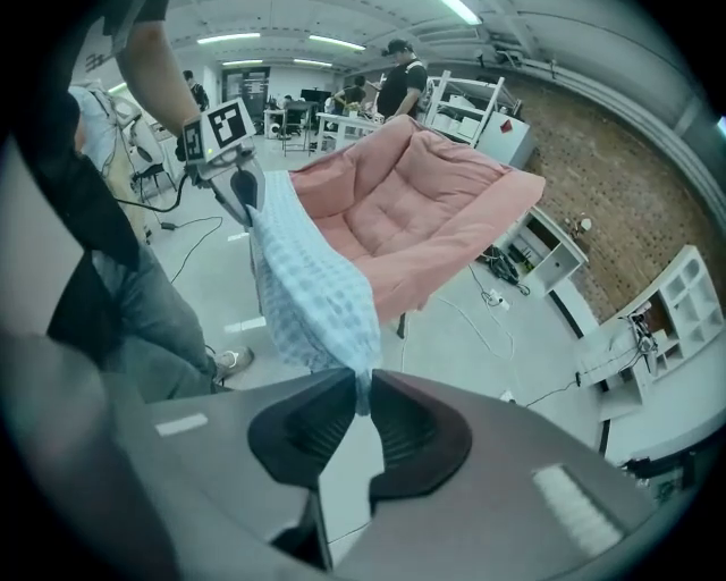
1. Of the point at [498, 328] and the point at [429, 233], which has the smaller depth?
the point at [429, 233]
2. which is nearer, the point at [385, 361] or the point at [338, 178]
the point at [338, 178]
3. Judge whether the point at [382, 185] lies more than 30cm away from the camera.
yes
